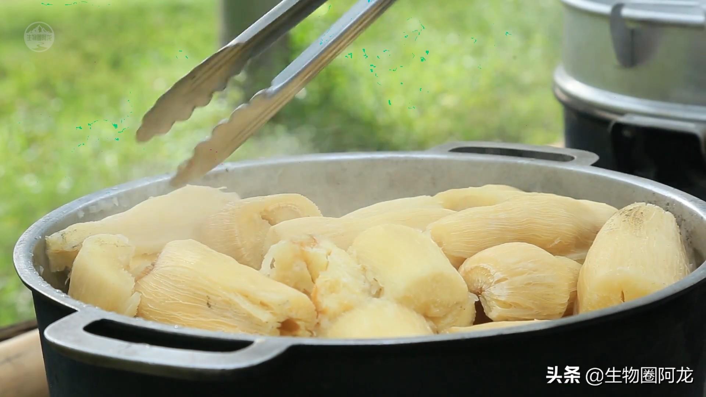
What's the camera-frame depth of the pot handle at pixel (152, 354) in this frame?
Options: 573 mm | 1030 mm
573 mm
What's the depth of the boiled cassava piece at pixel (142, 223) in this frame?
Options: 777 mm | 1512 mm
777 mm
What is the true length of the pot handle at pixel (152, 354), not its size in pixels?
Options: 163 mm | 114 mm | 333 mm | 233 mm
114 mm
